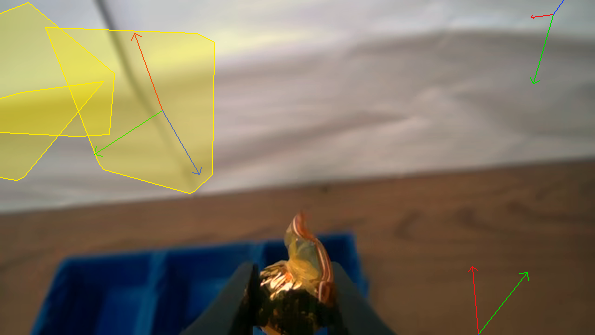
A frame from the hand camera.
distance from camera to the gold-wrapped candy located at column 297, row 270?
Roughly 8.6 cm
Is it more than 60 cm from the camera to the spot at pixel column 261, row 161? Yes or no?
No
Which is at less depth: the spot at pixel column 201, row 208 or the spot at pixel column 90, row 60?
The spot at pixel column 90, row 60
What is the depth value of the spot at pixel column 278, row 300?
Roughly 8.1 cm
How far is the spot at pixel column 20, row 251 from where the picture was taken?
Roughly 40.6 cm
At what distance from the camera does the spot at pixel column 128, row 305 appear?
Roughly 34.5 cm
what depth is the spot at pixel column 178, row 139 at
Roughly 35.0 cm
